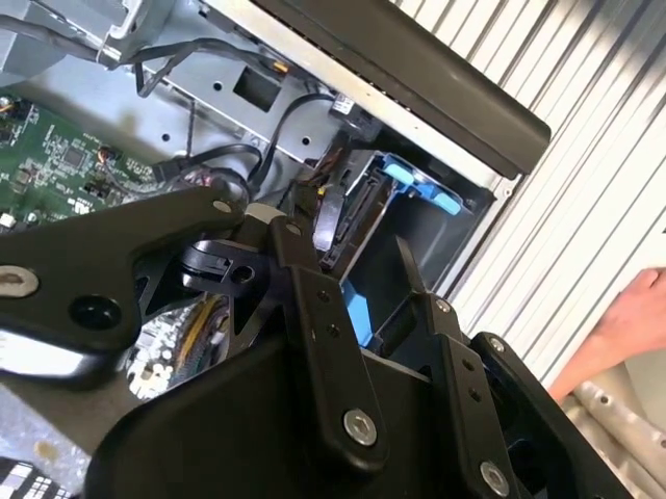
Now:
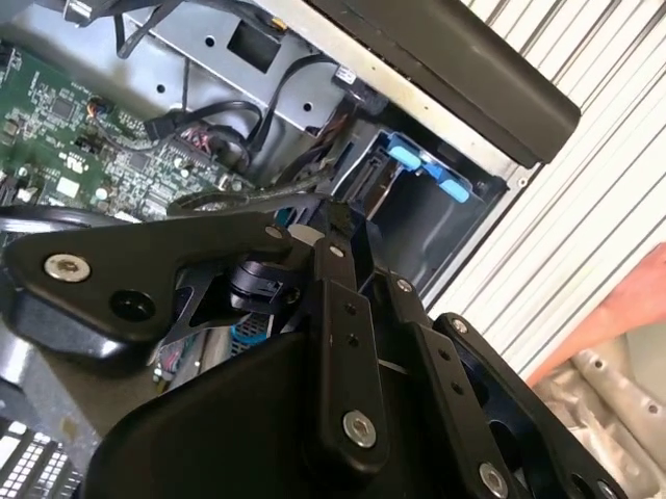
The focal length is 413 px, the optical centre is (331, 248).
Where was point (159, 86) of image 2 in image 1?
[164, 135]
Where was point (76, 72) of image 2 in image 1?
[88, 124]
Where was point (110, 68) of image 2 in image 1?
[120, 119]
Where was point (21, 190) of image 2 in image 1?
hidden
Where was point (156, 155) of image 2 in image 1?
hidden
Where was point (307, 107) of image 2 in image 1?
[305, 141]
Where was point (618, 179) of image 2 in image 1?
[593, 206]
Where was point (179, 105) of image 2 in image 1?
[183, 152]
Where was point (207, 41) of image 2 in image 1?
[215, 85]
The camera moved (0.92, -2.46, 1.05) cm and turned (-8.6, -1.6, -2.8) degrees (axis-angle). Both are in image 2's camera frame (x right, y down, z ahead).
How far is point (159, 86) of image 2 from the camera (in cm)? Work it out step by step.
In image 1: (164, 135)
Lens distortion: small
Corrected for the turn = (164, 135) rotated by (8.6, 1.6, 2.8) degrees = (176, 58)
Shift in y = 58 - 86 = -28 px
Pixels from centre = 58 - 248 = -190 px
Depth = (focal length · move down - pixels from centre · move ahead) / shift = (413 · (-2.46) - (-190) · 1.05) / (-28) = (-1015.98 - (-199.5)) / (-28) = -816.48 / (-28) = 29.2 cm
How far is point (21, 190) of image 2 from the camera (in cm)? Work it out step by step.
In image 1: hidden, so can't triangulate
Depth by eye ≈ 28.8 cm
